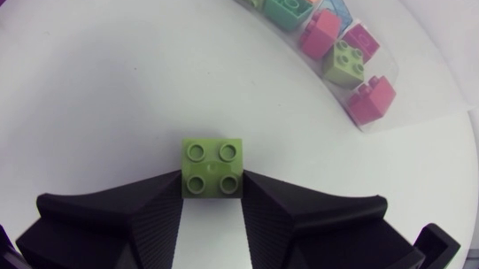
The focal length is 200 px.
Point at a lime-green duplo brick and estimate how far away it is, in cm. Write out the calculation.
Position in the image: (212, 155)
Edges: (181, 168), (242, 168)
Size in pixels = 242 - 181 = 61 px
Real size ≈ 3.0 cm
Depth = focal length × real size / size in pixels = 200 × 3.0 / 61 = 9.8 cm
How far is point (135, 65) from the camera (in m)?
0.14
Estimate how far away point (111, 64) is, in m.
0.14
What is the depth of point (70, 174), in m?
0.12
